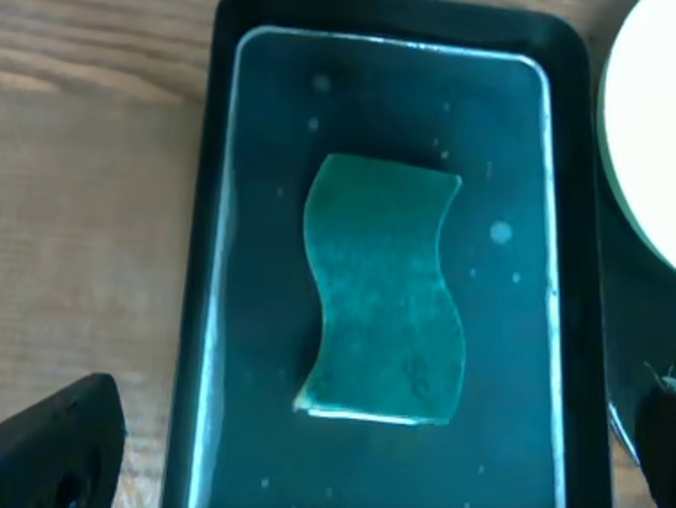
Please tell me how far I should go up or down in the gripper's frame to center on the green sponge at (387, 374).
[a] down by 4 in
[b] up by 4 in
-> a
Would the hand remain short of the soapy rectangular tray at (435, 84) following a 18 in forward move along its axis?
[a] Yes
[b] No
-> b
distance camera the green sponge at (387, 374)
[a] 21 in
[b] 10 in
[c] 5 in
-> b
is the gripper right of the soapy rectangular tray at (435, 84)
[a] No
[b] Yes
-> a
